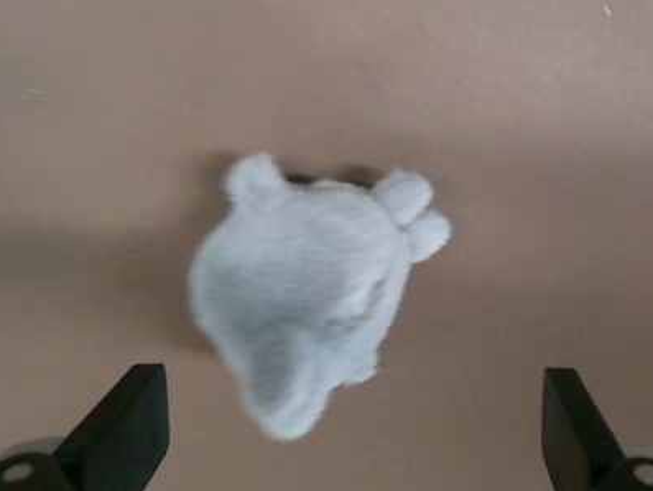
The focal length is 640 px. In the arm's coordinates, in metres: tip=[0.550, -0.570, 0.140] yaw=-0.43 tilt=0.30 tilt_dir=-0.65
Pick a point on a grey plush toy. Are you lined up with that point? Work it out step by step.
Grey plush toy: pixel (305, 305)
Where the gripper would land: (307, 299)
Offset right in the picture ≈ -0.001 m
Offset up in the picture ≈ -0.003 m
Picture right, in the arm's axes = (cos(yaw), sin(yaw)) = (cos(-0.43), sin(-0.43)) = (0.909, -0.417)
Picture up, in the arm's axes = (-sin(yaw), cos(yaw)) = (0.417, 0.909)
Move = offset right × picture right + offset up × picture up = -0.001 × (0.909, -0.417) + (-0.003) × (0.417, 0.909) = (-0.002, -0.002) m
New position = tip + move = (0.550, -0.570) + (-0.002, -0.002) = (0.548, -0.572) m
Length of the move = √((-0.002)² + (-0.002)²) = 0.003 m
Lined up (within 0.02 m)? 0.003 < 0.02, so yes
